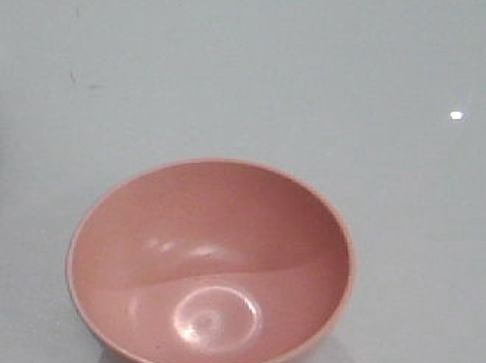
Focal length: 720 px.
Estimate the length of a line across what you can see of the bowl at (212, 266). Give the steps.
Actual span ≈ 13.9 cm
Edges: (66, 270), (352, 262)
Apparent span = √((352 - 66)² + (270 - 262)²) = 286 px
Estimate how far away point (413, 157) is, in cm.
47.1
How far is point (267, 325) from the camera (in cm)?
37.7
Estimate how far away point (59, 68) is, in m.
0.57
